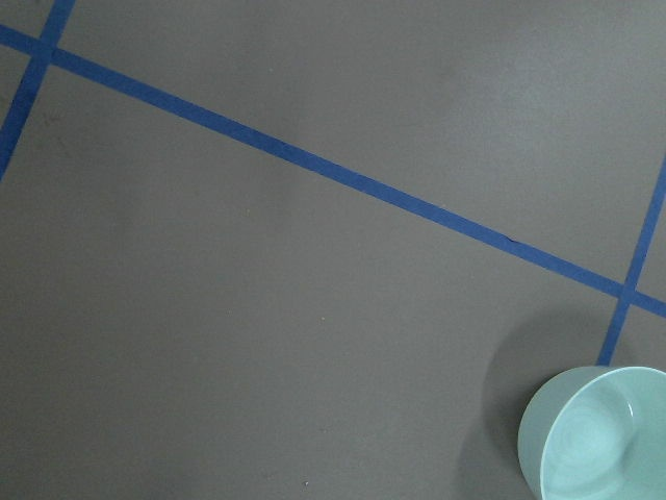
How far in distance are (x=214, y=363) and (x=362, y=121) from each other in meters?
0.173

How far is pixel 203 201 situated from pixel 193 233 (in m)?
0.020

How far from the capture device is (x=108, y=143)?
0.277m

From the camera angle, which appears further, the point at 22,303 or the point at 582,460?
the point at 582,460

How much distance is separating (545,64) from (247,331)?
0.259 meters

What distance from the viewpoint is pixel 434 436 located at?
12.30 inches

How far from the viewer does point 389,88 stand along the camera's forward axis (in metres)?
0.302

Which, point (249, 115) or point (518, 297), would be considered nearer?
point (249, 115)

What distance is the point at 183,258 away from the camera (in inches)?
11.23

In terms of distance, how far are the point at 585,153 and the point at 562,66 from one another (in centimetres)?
6.0

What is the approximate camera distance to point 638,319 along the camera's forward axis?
0.333 m

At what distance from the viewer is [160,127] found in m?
0.281

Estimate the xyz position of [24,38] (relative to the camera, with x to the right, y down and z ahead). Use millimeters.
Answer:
(-173, -120, 269)

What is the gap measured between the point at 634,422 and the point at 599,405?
1.09 inches

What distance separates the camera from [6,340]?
0.889 ft

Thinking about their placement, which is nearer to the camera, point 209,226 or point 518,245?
point 209,226

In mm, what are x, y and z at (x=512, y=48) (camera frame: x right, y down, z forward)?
(117, -133, 314)

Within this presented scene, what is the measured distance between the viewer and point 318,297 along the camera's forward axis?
29.8cm

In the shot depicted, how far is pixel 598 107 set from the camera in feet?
1.065

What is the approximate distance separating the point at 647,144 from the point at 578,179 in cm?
5.9

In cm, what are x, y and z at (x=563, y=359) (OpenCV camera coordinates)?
(15.5, 7.3, 32.5)
